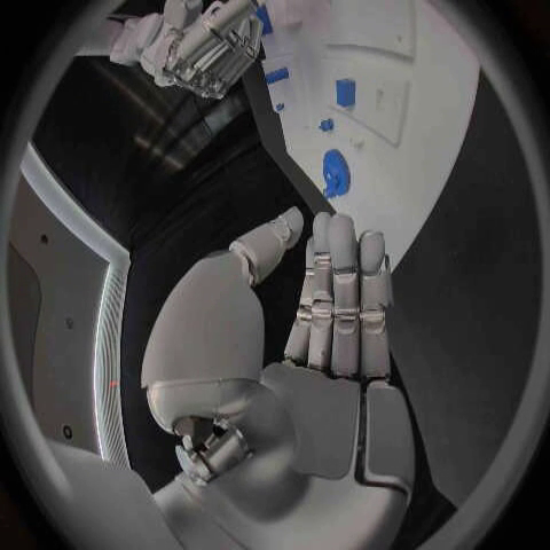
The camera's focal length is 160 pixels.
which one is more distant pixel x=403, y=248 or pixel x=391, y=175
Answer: Of pixel x=403, y=248 and pixel x=391, y=175, the one farther from the camera is pixel x=403, y=248.
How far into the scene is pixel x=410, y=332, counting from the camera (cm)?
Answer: The camera depth at pixel x=410, y=332 is 18.6cm.
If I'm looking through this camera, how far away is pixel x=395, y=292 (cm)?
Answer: The image puts pixel x=395, y=292 at a depth of 19.8cm.
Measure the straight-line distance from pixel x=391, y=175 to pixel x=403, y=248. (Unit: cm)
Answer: Taking depth into account, pixel x=391, y=175 and pixel x=403, y=248 are 7.0cm apart.
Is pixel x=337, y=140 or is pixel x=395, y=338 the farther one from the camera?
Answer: Seen from the camera, of pixel x=337, y=140 and pixel x=395, y=338 the further one is pixel x=395, y=338.
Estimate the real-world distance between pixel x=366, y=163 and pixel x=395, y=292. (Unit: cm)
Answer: Between pixel x=366, y=163 and pixel x=395, y=292, the distance is 15.8cm.
